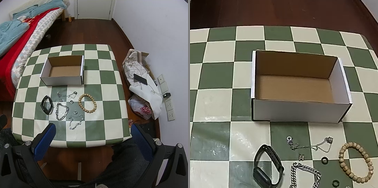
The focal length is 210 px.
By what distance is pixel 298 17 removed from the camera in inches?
54.41

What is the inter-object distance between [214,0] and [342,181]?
59.95 inches

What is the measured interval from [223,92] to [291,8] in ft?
3.94

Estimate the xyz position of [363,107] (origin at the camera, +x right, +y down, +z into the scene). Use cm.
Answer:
(17.6, 2.4, 45.0)

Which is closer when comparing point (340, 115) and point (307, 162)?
point (307, 162)

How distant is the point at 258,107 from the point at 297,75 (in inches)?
5.79

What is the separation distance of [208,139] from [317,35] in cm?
40.2

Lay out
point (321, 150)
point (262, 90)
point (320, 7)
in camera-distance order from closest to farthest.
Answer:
point (321, 150), point (262, 90), point (320, 7)

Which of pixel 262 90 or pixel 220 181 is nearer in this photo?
pixel 220 181

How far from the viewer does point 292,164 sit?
35.2 centimetres

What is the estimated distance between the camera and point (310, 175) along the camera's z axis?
0.35 m

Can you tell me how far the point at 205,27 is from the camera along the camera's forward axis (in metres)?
1.22

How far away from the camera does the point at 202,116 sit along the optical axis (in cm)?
38.4

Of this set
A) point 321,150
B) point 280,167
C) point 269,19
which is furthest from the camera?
point 269,19

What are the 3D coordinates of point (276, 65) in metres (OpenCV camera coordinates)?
(-0.014, -0.060, 0.441)

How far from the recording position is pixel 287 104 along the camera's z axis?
35.5 cm

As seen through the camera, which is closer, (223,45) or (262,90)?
(262,90)

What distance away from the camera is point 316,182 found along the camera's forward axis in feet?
1.11

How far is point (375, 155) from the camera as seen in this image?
387 mm

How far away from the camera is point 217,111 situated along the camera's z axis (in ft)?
1.30

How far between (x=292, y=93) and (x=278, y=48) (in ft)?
0.47

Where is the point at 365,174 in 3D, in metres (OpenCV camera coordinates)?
(0.157, 0.143, 0.360)

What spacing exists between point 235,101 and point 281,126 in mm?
105
